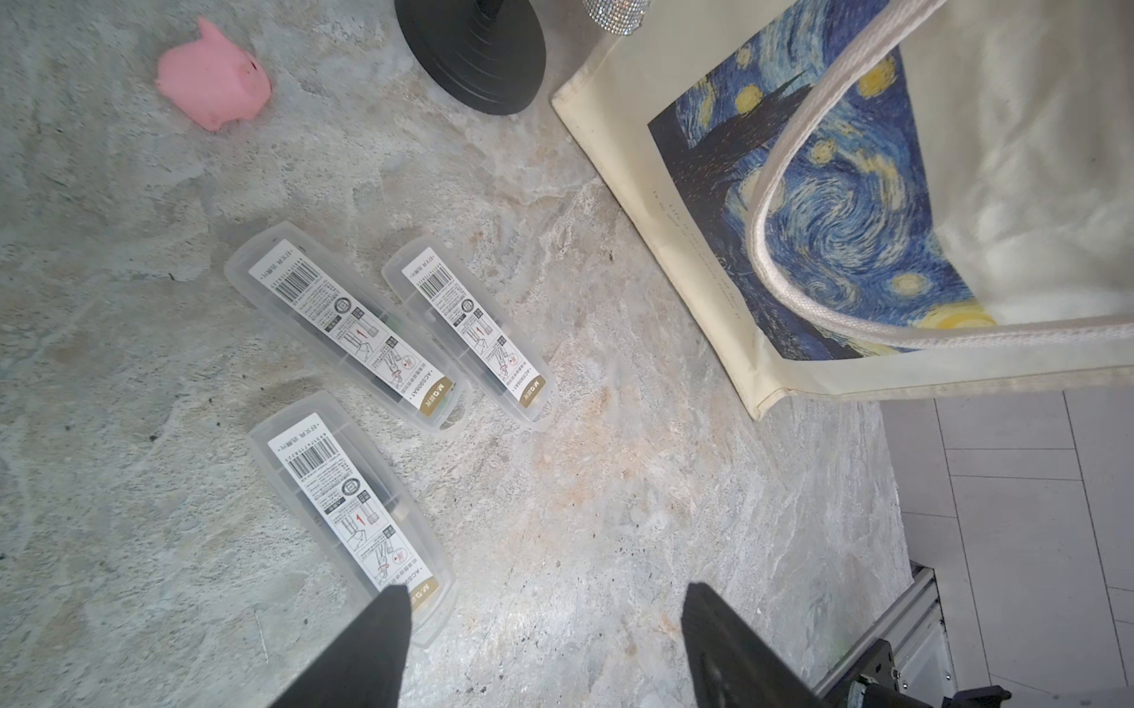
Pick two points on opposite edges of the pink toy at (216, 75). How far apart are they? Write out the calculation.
True size ≈ 3.8 cm
Opposite edges: (185, 112), (240, 49)
Size in pixels = √((240 - 185)² + (112 - 49)²) = 84 px
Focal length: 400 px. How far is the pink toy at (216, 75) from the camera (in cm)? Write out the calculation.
Distance from the camera = focal length · true size / size in pixels = 400 · 3.8 / 84 = 18.1 cm
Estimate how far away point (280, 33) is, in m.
0.225
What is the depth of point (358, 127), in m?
0.241
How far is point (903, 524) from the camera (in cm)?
62.7
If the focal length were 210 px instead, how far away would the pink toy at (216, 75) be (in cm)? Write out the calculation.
Distance from the camera = focal length · true size / size in pixels = 210 · 3.8 / 84 = 9.5 cm
